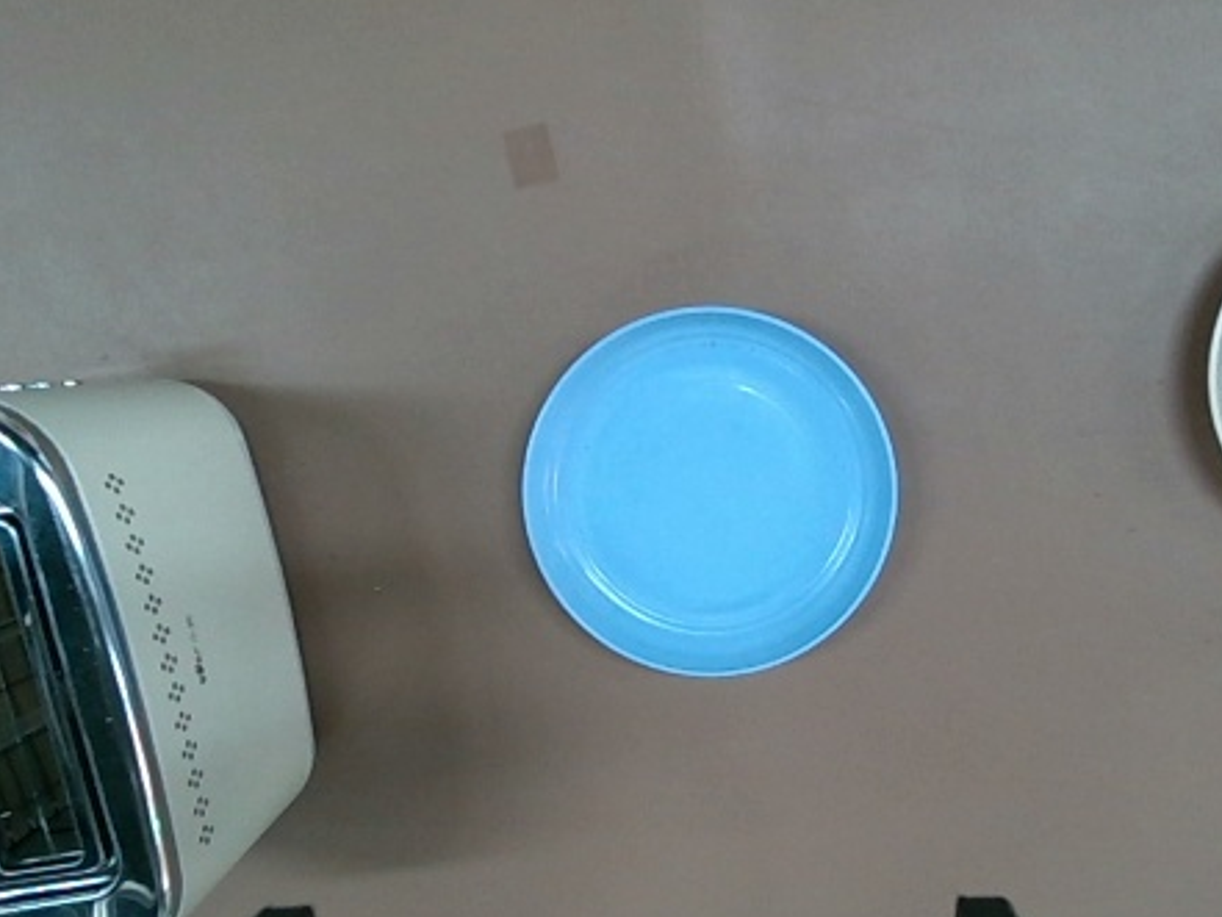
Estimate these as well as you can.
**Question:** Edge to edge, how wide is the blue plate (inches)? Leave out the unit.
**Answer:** 7.8

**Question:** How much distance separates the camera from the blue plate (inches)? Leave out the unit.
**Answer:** 23.1

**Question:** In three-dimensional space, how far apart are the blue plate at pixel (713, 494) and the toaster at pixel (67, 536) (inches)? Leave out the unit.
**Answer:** 12.0

